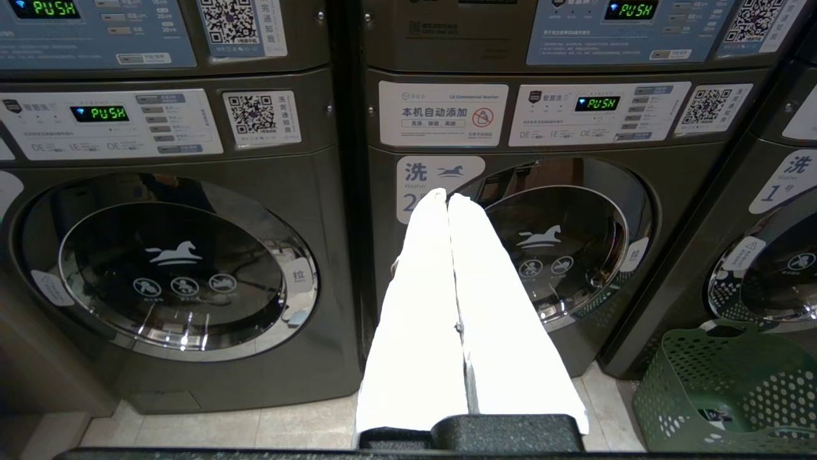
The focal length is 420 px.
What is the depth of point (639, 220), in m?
0.876
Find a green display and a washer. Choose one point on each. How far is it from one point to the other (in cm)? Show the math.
Green display: pixel (89, 114), depth ~ 59.3 cm
Washer: pixel (174, 250), depth ~ 81.5 cm
Gap in the image plane ~ 20.3 cm
Depth gap = 81.5 - 59.3 = 22.2 cm
Total distance = sqrt(gap in the image plane**2 + depth gap**2) = sqrt(20.3**2 + 22.2**2) = 30.1 cm
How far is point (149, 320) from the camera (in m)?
0.948
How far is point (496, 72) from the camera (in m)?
0.610
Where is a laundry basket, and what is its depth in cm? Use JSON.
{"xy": [724, 395], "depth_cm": 130.8}
